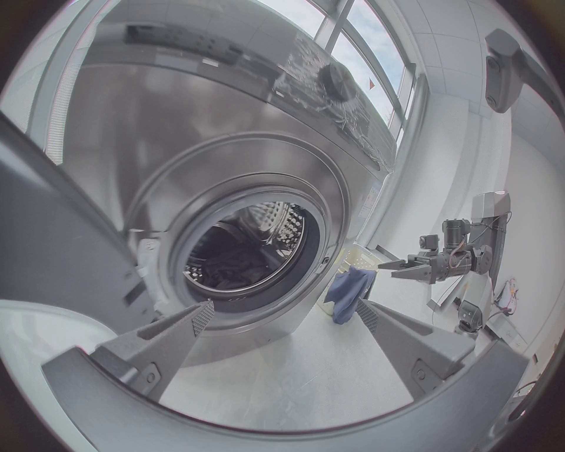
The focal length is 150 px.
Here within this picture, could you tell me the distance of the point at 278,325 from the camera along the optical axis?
18.24 inches

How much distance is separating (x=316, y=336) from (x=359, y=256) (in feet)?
2.022

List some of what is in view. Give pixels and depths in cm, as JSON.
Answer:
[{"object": "drum", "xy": [247, 252], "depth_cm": 55.9}]

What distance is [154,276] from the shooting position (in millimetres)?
169

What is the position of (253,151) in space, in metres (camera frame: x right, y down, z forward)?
(-0.034, -0.088, 0.167)

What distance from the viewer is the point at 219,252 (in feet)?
1.795

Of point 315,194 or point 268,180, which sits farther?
point 315,194

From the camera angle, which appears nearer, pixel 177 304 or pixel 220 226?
pixel 177 304

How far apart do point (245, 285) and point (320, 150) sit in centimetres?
37.6

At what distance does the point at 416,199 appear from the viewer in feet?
5.397

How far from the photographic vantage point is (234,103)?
0.122 m

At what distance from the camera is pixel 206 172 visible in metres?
0.153

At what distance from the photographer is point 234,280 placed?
420 millimetres

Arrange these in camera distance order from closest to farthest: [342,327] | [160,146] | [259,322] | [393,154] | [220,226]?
[160,146] → [393,154] → [259,322] → [220,226] → [342,327]

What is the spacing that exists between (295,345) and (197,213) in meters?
0.702

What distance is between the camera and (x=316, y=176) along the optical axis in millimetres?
239

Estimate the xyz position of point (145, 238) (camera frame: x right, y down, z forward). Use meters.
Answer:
(-0.165, 0.016, 0.146)

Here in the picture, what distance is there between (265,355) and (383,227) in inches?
87.34
